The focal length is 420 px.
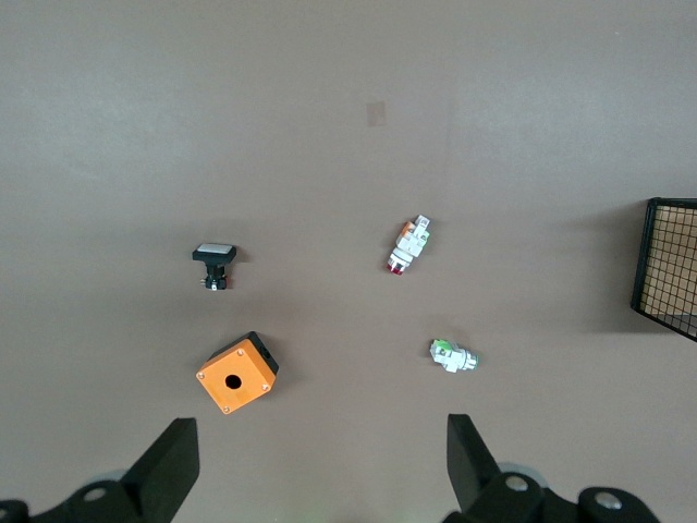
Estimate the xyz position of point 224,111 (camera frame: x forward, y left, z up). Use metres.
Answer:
(0.542, 0.164, 0.199)

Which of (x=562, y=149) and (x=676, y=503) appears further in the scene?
(x=676, y=503)

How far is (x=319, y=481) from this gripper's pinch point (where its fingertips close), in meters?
0.58

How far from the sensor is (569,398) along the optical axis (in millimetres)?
628

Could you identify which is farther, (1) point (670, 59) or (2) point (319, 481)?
(2) point (319, 481)

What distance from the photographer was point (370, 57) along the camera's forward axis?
1.721ft

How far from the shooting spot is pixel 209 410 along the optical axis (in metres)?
0.64

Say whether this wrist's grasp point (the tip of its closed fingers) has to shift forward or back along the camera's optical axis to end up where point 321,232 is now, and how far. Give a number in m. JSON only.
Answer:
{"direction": "forward", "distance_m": 0.412}

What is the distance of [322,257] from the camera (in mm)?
584

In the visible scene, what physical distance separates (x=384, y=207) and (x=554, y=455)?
1.538 feet

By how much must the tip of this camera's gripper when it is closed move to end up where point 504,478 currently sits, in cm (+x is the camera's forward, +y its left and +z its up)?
(-5.7, -5.0, 0.8)

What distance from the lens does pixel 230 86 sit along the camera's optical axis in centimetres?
53.5

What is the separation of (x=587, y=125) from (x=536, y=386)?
14.57 inches

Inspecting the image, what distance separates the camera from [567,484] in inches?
26.03

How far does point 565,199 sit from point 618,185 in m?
0.07

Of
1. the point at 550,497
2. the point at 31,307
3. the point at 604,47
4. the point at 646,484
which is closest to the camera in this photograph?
the point at 550,497

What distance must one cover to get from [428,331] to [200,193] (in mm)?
369

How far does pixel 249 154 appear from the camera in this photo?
1.816 feet

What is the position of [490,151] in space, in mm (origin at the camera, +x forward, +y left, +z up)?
(548, -181, 149)

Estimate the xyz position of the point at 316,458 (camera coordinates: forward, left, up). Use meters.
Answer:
(0.658, 0.056, -0.300)

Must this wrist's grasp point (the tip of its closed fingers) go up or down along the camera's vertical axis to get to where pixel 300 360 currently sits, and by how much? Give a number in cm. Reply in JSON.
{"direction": "down", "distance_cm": 7.6}

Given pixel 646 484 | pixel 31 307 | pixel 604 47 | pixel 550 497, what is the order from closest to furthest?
1. pixel 550 497
2. pixel 604 47
3. pixel 31 307
4. pixel 646 484

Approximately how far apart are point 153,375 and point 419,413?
1.330 feet

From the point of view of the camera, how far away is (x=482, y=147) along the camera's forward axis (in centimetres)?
54.7

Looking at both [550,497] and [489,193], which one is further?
[489,193]

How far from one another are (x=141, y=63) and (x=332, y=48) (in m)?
0.24

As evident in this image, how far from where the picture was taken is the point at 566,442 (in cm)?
64.4
